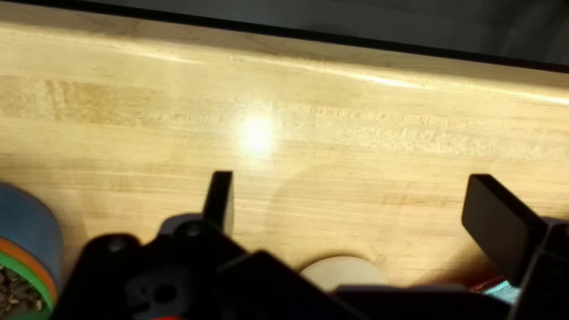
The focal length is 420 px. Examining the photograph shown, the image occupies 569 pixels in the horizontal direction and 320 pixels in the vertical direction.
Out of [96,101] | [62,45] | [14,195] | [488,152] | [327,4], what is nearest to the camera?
[62,45]

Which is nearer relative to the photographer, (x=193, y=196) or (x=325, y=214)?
(x=193, y=196)

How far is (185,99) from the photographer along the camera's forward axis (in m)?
0.241

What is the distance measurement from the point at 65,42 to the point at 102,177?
9.0cm

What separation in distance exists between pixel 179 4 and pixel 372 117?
3.205ft

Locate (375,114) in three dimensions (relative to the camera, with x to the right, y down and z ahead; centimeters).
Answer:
(5.7, -2.9, 26.4)

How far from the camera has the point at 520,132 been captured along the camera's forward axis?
290 mm

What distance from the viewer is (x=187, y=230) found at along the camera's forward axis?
111mm

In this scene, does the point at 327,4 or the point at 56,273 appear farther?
the point at 327,4

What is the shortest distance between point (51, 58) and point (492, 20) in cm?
137.1

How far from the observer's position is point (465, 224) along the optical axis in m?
0.163

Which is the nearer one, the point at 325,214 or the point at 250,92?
the point at 250,92

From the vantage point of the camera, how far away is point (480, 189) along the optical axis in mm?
150

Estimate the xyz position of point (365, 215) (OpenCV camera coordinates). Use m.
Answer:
(0.060, 0.041, 0.318)

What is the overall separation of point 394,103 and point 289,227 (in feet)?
0.393

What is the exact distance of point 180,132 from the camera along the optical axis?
253mm

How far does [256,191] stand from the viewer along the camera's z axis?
0.291 metres

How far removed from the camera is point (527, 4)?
1.283 metres

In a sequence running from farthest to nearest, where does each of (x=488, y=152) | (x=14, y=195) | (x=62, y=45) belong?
(x=488, y=152)
(x=14, y=195)
(x=62, y=45)

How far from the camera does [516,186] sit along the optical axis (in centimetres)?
32.1

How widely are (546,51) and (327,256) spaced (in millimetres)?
1388

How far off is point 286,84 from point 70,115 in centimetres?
12.5

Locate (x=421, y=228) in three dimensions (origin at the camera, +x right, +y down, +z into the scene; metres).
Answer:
(0.107, 0.054, 0.335)
